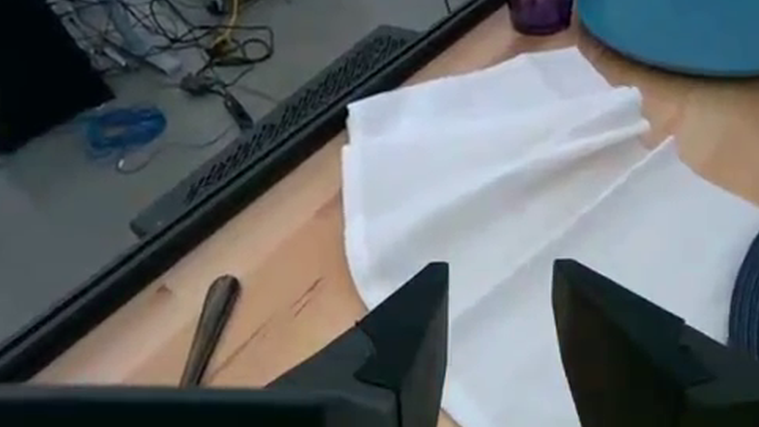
- What distance is the cloth at (495, 188) from the robot's fingertips? [m]
- 0.267 m
